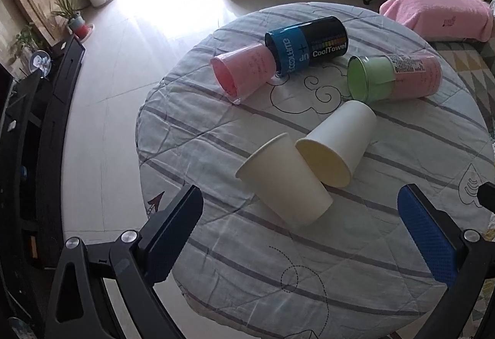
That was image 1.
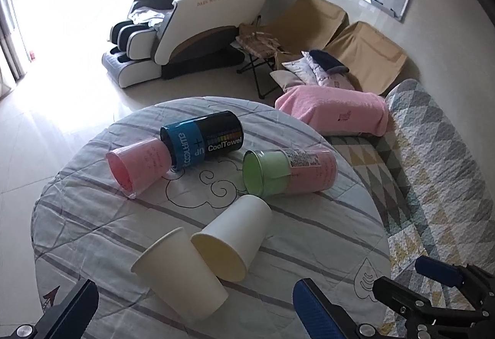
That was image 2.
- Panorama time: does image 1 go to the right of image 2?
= no
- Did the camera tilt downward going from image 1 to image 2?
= no
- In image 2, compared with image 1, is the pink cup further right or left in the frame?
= left
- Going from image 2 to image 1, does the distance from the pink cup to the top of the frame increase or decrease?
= decrease
